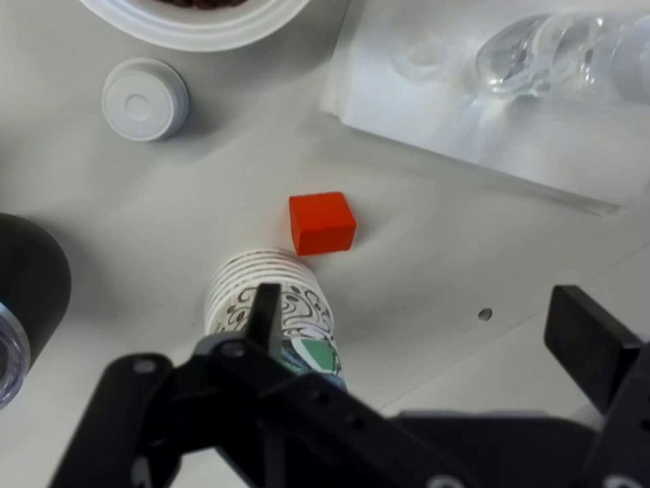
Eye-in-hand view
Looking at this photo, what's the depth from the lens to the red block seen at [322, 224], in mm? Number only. 339
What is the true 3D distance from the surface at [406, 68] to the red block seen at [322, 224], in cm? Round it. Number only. 12
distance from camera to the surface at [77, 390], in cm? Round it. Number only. 38
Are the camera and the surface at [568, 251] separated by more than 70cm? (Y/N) N
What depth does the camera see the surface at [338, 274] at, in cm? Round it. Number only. 40
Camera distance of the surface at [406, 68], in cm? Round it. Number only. 34
